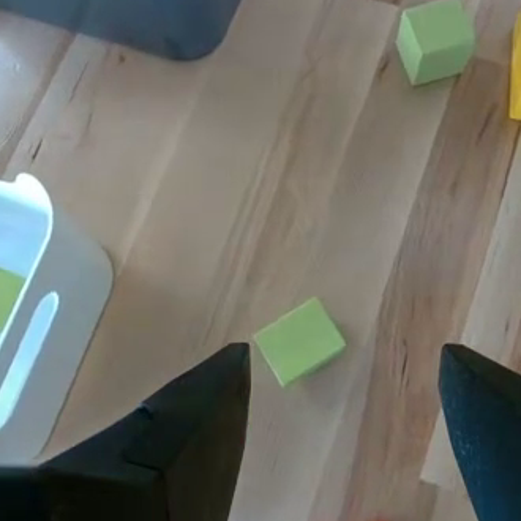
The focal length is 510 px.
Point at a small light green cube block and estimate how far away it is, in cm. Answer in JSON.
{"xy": [302, 340], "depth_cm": 24.6}
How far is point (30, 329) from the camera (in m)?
0.227
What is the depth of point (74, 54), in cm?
30.4
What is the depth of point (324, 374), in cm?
25.8
